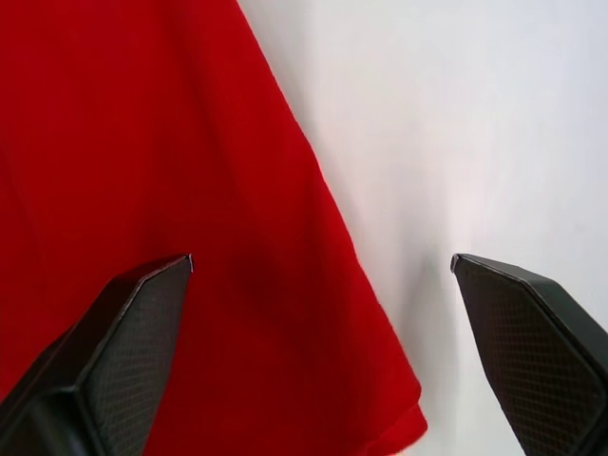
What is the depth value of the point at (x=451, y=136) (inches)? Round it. 4 in
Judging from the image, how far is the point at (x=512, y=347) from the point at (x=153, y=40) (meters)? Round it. 0.12 m
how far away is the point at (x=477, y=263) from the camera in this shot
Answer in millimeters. 88 mm
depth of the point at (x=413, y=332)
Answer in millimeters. 102 mm
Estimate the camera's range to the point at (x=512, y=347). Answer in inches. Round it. 3 in
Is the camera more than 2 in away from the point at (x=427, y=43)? yes
